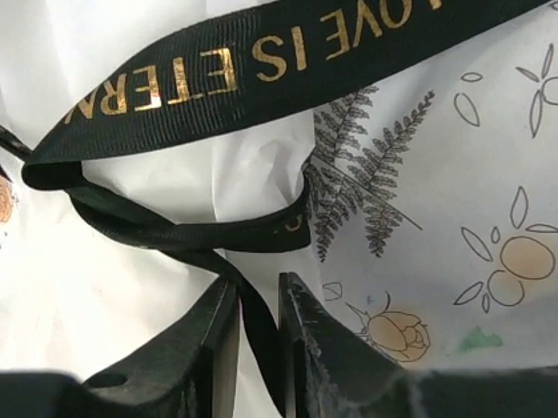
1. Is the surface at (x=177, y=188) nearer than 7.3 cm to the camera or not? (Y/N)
N.
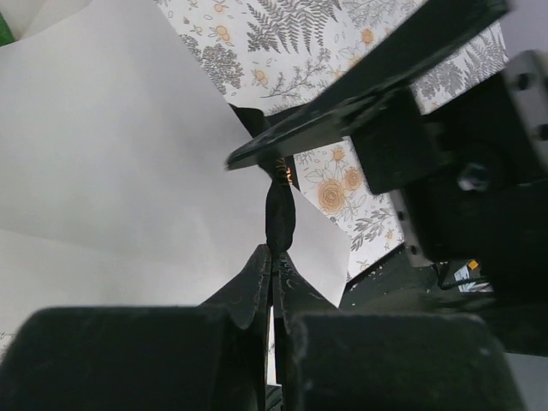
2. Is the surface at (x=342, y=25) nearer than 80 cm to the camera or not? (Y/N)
Y.
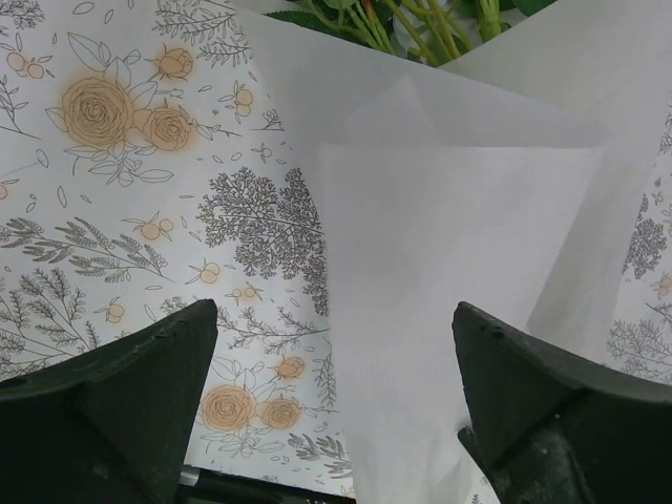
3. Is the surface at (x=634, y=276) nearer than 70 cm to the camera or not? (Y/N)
Y.
